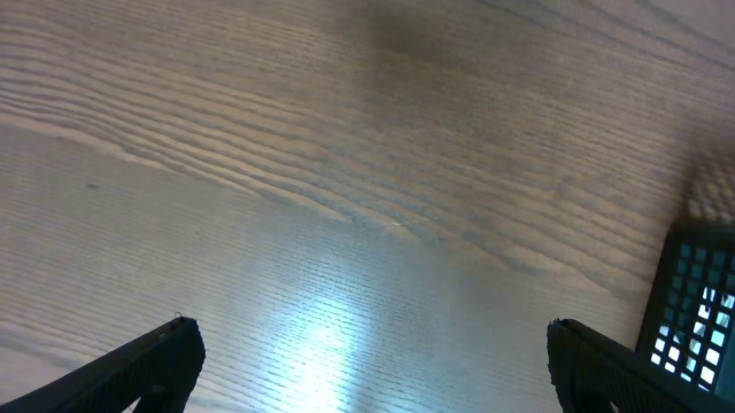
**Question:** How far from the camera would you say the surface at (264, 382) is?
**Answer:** 32.0 cm

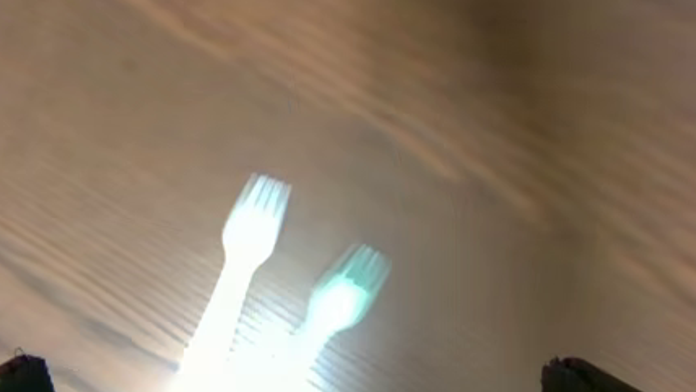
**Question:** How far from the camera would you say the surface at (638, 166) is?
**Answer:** 32.4 cm

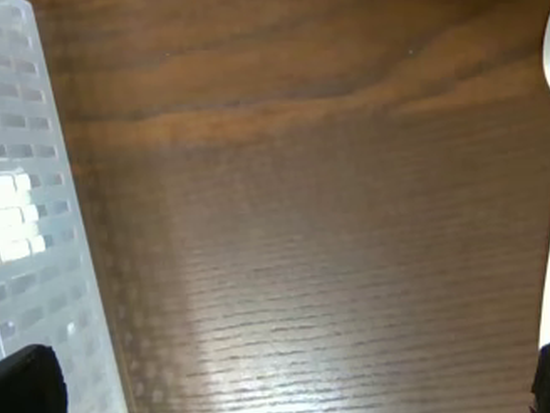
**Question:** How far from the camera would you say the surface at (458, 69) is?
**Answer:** 23.8 cm

